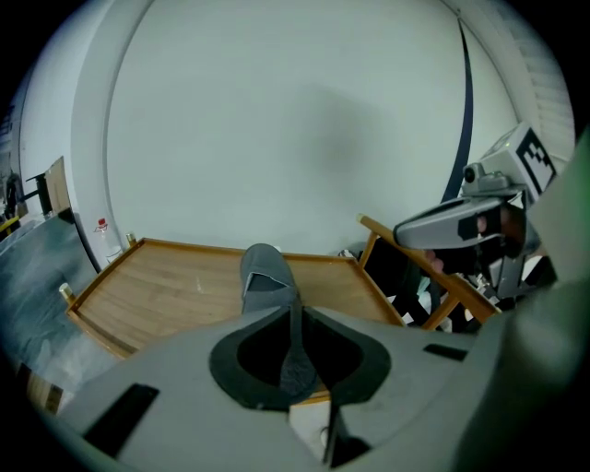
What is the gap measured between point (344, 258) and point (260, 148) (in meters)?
0.427

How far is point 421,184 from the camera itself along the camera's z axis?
510 mm

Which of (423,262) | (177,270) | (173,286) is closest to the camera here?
(423,262)

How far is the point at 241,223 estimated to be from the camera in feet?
1.645

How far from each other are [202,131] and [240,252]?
15.92 inches

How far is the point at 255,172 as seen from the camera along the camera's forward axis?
1.386ft

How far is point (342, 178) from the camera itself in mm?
469

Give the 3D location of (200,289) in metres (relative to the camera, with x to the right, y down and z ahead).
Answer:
(-0.192, 0.106, 0.232)

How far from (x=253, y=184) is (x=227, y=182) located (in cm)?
9.2

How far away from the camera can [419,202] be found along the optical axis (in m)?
0.556

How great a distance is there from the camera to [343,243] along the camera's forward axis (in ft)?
2.053

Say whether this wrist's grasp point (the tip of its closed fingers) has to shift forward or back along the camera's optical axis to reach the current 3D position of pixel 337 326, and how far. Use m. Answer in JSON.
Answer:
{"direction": "back", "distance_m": 0.038}

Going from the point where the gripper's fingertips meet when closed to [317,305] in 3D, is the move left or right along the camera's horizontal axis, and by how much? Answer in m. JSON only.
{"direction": "right", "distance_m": 0.031}

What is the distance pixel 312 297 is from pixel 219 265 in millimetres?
224

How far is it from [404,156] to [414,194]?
0.203m

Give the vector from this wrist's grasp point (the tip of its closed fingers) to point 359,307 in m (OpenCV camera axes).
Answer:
(0.121, 0.094, 0.145)

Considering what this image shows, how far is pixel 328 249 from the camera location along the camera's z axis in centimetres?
63.1

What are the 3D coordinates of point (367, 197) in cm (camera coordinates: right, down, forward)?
(28.5, -15.9, 52.0)

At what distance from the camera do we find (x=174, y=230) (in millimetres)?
452

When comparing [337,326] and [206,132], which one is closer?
[337,326]

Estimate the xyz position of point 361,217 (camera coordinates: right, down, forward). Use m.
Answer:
(0.185, -0.056, 0.376)

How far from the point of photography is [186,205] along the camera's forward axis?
0.423 meters

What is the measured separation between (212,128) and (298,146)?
0.923ft

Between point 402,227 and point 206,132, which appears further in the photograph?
point 206,132

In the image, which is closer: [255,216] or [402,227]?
[402,227]

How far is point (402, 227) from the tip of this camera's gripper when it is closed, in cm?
11.2

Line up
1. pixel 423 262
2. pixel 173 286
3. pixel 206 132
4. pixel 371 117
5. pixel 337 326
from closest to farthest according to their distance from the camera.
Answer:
pixel 337 326 → pixel 423 262 → pixel 173 286 → pixel 206 132 → pixel 371 117
